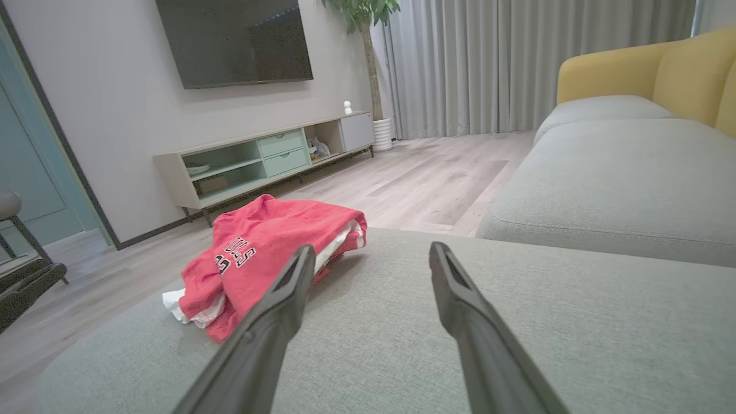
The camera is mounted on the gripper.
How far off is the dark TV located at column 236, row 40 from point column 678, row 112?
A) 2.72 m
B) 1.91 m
A
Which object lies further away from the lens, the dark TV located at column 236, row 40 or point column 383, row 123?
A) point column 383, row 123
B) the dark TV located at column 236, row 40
A
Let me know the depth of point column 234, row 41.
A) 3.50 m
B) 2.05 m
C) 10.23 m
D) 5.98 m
B
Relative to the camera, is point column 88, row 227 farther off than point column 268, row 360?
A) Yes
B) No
A
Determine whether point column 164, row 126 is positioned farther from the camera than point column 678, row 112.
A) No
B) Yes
B
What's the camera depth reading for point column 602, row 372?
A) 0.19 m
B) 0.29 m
A
